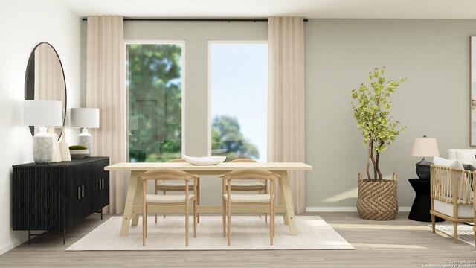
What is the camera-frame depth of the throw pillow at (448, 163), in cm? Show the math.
Opposite edges: (432, 160), (462, 165)
Real size across the view ≈ 33.8 cm
Size in pixels = √((462 - 432)² + (165 - 160)²) = 30 px
Focal length ≈ 460 px
Distance = focal length × real size / size in pixels = 460 × 33.8 / 30 = 518.3 cm
